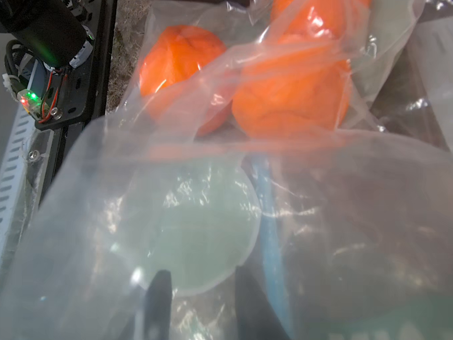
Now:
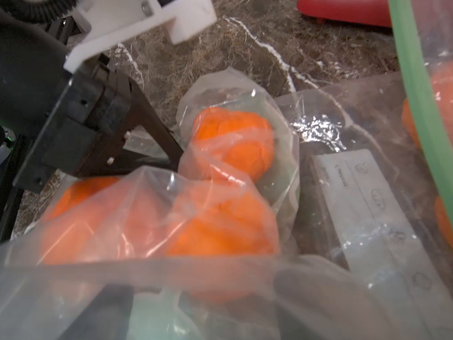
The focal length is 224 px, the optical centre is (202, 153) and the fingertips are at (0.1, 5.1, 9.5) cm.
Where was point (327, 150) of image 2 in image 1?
[427, 14]
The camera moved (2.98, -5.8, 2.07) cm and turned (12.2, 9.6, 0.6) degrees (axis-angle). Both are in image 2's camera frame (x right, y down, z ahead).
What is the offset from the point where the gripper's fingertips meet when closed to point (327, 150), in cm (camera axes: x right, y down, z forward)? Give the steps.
In image 1: (427, 14)
Lens distortion: small, but non-square pixels can throw off triangulation
Depth by eye: about 20.3 cm
Right of the camera = (x - centre x) * depth / focal length = (327 - 202) * 20.3 / 224 = 11.3 cm
Down from the camera = (y - centre y) * depth / focal length = (150 - 153) * 20.3 / 224 = -0.3 cm
From the fingertips = (right, down, depth) - fingertips = (11.3, -0.3, 20.3) - (0.1, 5.1, 9.5) = (11.2, -5.4, 10.8) cm
Would closing now pinch that exact spot? no
